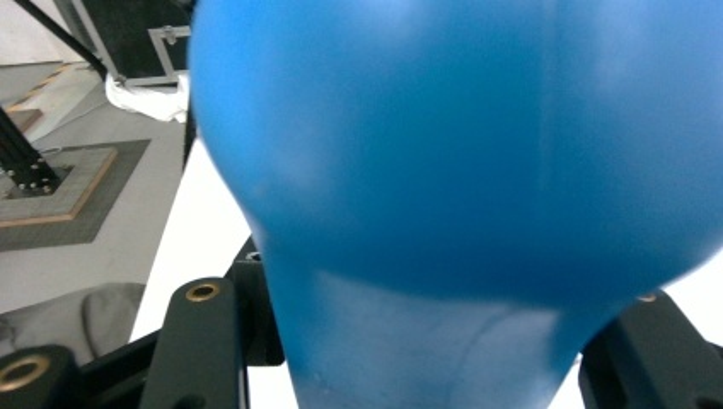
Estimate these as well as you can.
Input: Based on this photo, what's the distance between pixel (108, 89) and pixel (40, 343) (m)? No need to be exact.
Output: ~2.0 m
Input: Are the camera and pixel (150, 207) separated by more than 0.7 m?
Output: Yep
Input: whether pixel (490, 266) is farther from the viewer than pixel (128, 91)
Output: Nope
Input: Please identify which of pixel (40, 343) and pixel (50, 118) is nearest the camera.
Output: Pixel (40, 343)
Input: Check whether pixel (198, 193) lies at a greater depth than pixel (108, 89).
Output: Nope
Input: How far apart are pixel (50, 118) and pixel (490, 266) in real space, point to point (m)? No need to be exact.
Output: ~2.4 m
